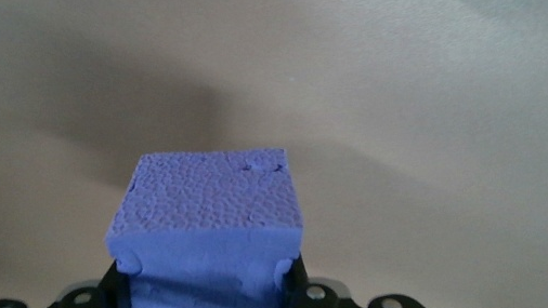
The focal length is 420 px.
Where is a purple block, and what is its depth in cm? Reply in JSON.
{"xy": [205, 235], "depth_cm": 12.5}
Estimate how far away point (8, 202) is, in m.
0.266
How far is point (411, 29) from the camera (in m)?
0.216
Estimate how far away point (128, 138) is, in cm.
24.6
